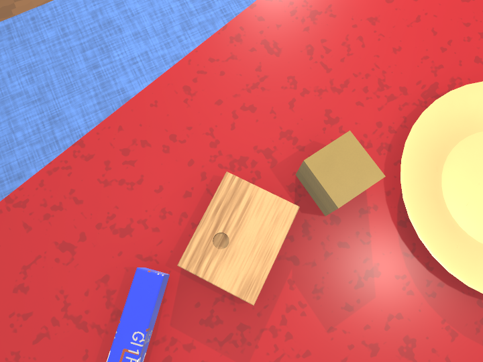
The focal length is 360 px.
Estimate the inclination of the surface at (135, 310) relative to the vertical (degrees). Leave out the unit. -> 90
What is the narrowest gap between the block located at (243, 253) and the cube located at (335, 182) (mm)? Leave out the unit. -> 16
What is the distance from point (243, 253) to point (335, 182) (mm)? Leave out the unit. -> 79
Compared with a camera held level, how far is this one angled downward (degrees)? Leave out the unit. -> 77
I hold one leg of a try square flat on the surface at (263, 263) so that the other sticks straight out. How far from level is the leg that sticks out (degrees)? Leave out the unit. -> 90
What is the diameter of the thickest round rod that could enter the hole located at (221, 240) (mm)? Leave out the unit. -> 12
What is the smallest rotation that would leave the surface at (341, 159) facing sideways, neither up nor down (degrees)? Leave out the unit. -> 90
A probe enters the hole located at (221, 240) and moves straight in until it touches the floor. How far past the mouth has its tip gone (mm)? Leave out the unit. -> 5
